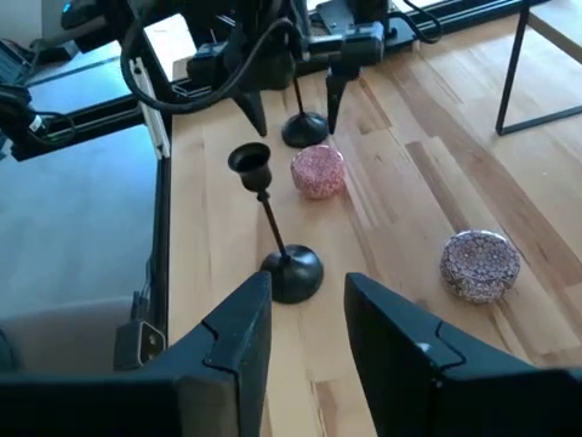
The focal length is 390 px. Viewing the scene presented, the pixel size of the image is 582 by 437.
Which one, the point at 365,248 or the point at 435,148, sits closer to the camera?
the point at 365,248

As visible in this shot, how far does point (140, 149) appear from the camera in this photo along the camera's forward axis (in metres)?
2.033

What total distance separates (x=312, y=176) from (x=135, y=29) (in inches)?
12.87

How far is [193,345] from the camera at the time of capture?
64mm

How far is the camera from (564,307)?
1.143 feet

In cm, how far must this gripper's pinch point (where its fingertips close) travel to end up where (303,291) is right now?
29.0

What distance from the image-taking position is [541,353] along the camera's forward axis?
33.0 centimetres

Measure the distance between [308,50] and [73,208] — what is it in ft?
6.021

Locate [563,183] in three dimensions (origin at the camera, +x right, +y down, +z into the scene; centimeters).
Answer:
(29.1, -3.7, 42.7)

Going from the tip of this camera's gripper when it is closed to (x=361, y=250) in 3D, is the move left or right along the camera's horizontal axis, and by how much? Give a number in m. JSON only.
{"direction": "right", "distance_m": 0.069}

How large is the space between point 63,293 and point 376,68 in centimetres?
149.4

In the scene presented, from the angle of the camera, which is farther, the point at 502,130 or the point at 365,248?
the point at 502,130

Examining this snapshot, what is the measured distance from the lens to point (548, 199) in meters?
0.419

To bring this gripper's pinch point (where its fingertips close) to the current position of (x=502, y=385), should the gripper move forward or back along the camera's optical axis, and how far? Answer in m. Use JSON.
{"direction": "back", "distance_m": 0.064}

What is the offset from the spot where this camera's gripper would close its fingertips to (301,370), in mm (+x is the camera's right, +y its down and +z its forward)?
(3, 120, 247)

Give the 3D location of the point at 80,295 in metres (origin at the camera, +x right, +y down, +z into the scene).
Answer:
(-0.835, 0.305, 1.517)

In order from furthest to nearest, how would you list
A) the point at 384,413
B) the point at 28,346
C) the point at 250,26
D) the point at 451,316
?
the point at 28,346 > the point at 451,316 > the point at 250,26 > the point at 384,413

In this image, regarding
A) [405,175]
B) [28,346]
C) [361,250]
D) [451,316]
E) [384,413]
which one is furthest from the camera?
[28,346]

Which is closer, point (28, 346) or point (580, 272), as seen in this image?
point (580, 272)

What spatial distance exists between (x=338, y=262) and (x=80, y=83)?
2875mm

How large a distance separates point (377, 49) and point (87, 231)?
1.724 meters

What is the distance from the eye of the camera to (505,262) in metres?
0.342

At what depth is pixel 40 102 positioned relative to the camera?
260.7 cm

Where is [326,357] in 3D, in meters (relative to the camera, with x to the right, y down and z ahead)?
(0.032, 0.127, 0.360)

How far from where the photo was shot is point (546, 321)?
0.345 metres

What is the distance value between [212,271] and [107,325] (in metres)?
0.260

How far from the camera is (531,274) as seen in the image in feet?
1.221
